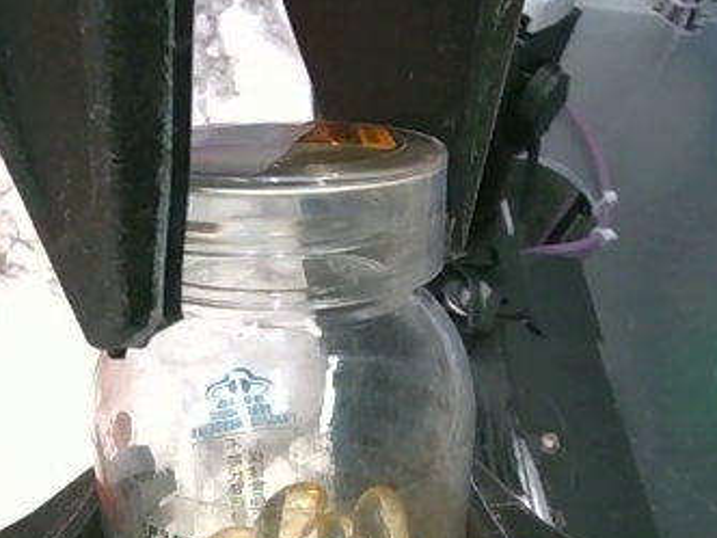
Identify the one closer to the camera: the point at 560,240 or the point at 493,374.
The point at 493,374.

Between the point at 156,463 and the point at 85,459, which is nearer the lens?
The point at 156,463.

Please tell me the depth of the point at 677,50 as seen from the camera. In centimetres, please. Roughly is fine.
74 centimetres.

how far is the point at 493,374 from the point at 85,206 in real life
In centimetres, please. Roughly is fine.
40 centimetres.

